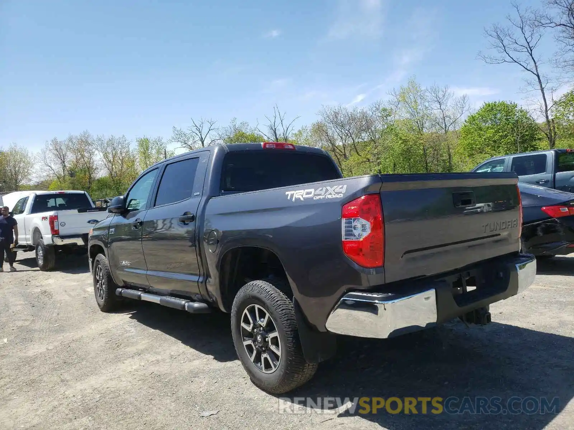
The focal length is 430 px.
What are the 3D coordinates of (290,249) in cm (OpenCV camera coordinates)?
(2, 23, 293)

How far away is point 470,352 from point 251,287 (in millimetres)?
2052

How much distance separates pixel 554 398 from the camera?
2895 mm

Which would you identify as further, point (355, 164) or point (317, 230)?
point (355, 164)

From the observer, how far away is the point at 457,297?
9.60ft

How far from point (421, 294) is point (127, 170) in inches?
2552

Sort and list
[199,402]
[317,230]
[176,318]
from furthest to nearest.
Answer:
[176,318] → [199,402] → [317,230]

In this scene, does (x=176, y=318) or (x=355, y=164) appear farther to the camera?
(x=355, y=164)

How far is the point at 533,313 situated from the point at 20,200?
13734 mm

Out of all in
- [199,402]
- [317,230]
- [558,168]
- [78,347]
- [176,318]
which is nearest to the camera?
[317,230]

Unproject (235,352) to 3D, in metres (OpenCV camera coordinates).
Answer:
(-0.52, 1.37, 4.26)

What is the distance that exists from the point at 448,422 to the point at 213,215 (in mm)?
2356

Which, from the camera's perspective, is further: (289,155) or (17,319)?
(17,319)

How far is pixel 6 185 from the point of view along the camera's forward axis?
206ft

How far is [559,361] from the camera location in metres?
3.45

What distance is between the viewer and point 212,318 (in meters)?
5.57

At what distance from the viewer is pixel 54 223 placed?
1026 centimetres

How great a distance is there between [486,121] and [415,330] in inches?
1737

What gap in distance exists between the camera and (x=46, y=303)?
7371mm

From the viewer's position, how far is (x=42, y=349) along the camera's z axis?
4859 millimetres

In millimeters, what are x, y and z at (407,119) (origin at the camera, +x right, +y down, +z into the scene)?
(12021, -9541, 42875)

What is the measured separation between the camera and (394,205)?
2605 millimetres

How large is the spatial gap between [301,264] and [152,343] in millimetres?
2714
